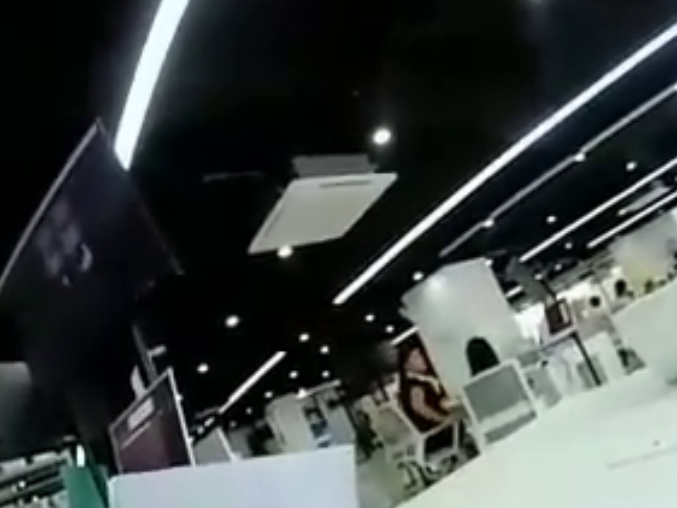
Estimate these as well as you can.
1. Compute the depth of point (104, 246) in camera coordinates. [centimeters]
89.2 cm
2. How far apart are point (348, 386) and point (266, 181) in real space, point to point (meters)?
2.500 m
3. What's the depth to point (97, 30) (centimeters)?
206.2 cm
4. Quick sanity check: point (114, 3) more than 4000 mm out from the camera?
no
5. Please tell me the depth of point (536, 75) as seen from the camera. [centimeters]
371.2 cm
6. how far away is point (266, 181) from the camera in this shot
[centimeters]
369.9 cm
